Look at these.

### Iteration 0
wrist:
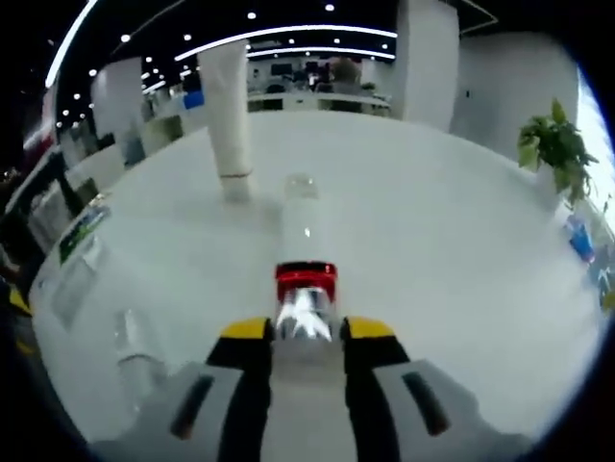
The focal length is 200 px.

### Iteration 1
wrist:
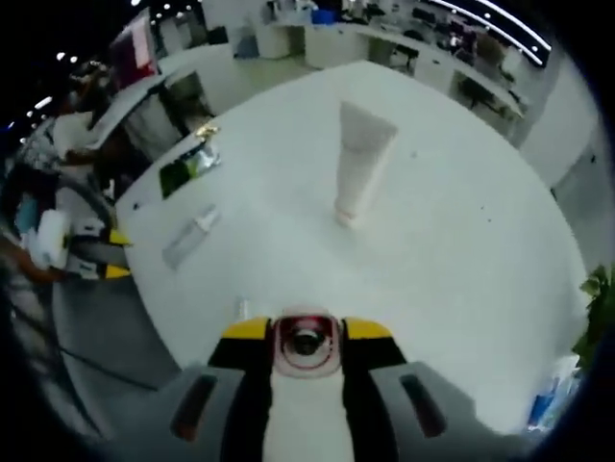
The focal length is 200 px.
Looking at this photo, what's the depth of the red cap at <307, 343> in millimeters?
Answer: The depth is 83 millimetres.
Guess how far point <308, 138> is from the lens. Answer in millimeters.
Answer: Close to 397 millimetres.
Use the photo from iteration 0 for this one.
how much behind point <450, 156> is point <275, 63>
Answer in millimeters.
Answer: By about 3221 millimetres.
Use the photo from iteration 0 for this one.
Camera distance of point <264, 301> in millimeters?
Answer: Somewhere near 135 millimetres.
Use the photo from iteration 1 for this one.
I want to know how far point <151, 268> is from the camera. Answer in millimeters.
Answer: Point <151, 268> sits about 277 millimetres away.
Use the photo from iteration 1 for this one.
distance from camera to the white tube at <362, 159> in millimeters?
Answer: Estimated at 188 millimetres.
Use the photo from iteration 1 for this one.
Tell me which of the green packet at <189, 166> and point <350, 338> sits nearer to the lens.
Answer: Point <350, 338> is in front.
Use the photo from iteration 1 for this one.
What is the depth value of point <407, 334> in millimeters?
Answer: 229 millimetres, roughly.
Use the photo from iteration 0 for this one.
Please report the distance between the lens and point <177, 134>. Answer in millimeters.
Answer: It's roughly 2747 millimetres from the lens.
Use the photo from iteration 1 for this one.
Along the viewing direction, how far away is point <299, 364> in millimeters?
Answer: Estimated at 79 millimetres.
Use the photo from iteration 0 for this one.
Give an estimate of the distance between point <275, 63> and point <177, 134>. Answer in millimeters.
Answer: My estimate is 2971 millimetres.
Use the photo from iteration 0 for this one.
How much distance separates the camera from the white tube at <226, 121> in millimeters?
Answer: Somewhere near 171 millimetres.
